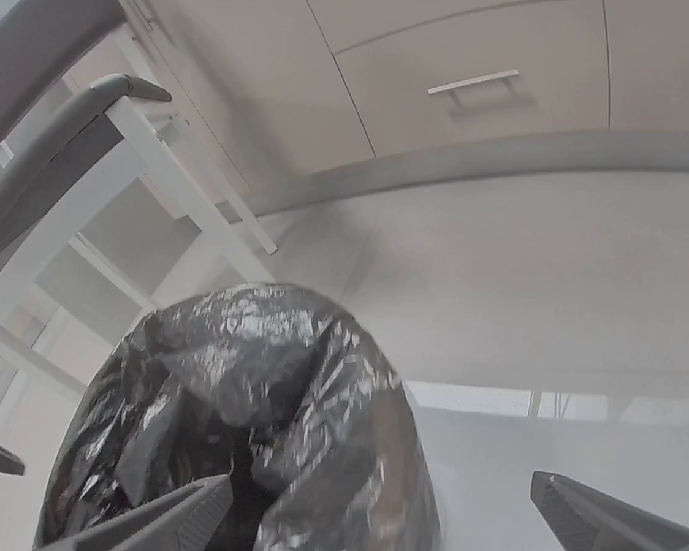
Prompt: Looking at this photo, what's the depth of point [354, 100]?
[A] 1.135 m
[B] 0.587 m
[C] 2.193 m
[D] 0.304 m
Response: B

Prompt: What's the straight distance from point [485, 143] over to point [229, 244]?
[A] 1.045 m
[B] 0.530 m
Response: B

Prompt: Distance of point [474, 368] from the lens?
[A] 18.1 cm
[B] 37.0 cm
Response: B

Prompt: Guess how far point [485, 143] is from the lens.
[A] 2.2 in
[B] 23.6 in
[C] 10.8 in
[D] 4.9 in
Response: B

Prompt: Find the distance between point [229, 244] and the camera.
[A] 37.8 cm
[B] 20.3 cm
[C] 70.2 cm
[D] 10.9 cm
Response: A

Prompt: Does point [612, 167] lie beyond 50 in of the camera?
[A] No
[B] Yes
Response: A

